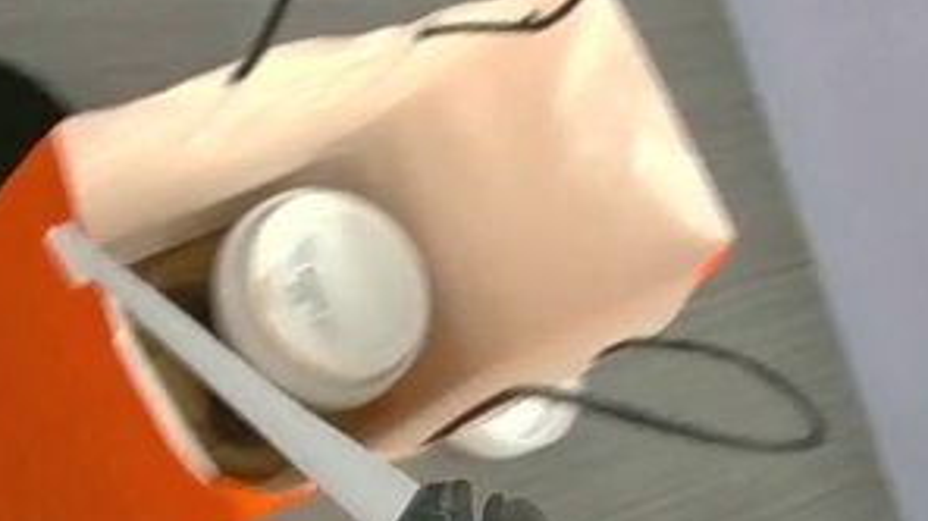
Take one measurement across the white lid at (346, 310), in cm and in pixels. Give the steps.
Actual size ~ 8.8 cm
Opposite edges: (239, 221), (410, 364)
Apparent size = sqrt((410 - 239)**2 + (364 - 221)**2) = 223 px
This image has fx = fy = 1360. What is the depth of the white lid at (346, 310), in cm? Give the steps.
Depth = focal length * actual size / apparent size = 1360 * 8.8 / 223 = 53.7 cm
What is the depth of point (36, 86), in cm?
51.7
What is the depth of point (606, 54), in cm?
47.7
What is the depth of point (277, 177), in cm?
55.6
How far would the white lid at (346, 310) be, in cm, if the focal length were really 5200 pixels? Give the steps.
Depth = focal length * actual size / apparent size = 5200 * 8.8 / 223 = 205.2 cm
